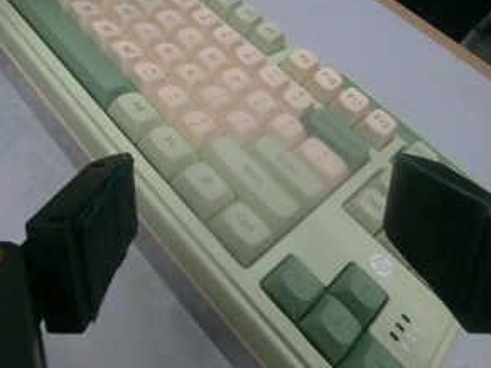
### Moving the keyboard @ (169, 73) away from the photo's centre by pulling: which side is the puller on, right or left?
left

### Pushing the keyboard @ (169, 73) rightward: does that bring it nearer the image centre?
yes

